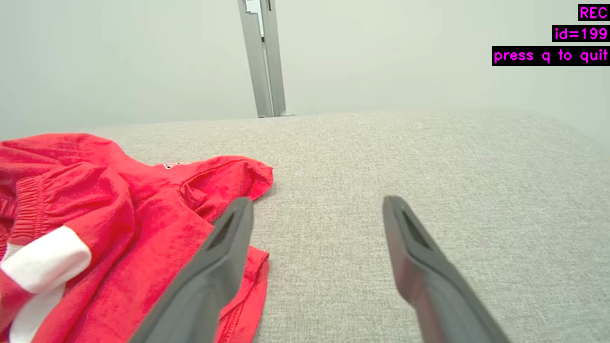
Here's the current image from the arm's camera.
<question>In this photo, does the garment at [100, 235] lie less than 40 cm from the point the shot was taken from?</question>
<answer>yes</answer>
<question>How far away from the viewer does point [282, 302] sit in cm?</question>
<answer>Roughly 20.5 cm from the viewpoint.</answer>
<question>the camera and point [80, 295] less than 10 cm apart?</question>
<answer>no</answer>
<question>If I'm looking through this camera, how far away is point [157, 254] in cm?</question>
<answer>Around 20.4 cm.</answer>
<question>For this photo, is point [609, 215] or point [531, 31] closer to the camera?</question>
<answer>Point [609, 215], I think.</answer>
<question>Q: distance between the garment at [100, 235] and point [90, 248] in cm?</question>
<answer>Around 0.9 cm, point to point.</answer>
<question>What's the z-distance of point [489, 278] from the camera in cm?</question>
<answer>Around 21.2 cm.</answer>
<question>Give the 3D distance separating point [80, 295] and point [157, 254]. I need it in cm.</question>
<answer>I get 4.9 cm.</answer>
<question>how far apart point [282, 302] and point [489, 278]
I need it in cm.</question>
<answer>Around 13.8 cm, point to point.</answer>
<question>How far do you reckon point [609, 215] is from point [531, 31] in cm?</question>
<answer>Close to 52.5 cm.</answer>
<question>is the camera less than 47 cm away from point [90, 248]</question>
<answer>yes</answer>
